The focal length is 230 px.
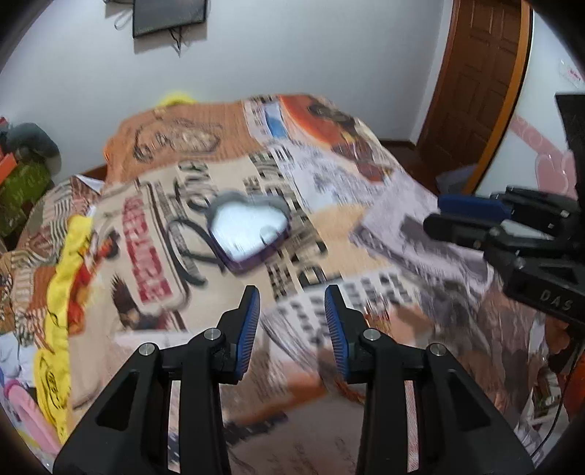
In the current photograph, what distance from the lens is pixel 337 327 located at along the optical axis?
87 millimetres

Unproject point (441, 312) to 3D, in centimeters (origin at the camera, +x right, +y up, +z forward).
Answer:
(15.1, -7.9, 18.4)

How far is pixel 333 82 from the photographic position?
1288 mm

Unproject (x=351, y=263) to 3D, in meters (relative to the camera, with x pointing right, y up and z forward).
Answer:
(0.061, -0.030, 0.231)

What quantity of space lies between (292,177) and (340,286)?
224 mm

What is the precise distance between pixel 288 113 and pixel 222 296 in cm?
62.0

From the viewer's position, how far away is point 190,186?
0.344 meters

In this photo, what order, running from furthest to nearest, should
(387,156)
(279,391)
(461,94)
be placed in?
1. (461,94)
2. (387,156)
3. (279,391)

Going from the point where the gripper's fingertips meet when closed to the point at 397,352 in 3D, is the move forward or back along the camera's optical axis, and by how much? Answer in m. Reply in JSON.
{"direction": "back", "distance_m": 0.066}

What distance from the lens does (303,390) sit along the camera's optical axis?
0.459 feet

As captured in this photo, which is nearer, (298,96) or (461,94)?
(298,96)

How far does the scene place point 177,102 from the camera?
1.023 meters

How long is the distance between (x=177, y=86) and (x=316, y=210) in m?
1.256

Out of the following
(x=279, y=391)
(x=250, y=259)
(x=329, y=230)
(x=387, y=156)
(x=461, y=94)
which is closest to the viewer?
(x=279, y=391)

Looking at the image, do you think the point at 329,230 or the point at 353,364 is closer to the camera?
the point at 353,364

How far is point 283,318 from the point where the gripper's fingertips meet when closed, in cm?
6.9

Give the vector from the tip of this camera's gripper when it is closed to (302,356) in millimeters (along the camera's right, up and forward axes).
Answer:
(8, -62, 32)

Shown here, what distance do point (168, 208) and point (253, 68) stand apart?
1.222 metres

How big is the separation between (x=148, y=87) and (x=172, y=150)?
37.07 inches

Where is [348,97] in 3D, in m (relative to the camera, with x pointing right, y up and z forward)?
(0.414, 1.031, 1.414)

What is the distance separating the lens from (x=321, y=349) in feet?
0.550

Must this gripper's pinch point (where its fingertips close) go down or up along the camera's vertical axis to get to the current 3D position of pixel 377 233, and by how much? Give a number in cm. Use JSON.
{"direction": "up", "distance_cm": 3.7}

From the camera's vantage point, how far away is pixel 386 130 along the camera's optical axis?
5.856 ft

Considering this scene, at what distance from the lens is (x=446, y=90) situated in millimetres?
1299

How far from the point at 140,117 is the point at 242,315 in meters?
0.685

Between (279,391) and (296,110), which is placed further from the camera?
(296,110)

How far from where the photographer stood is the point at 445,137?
151.5cm
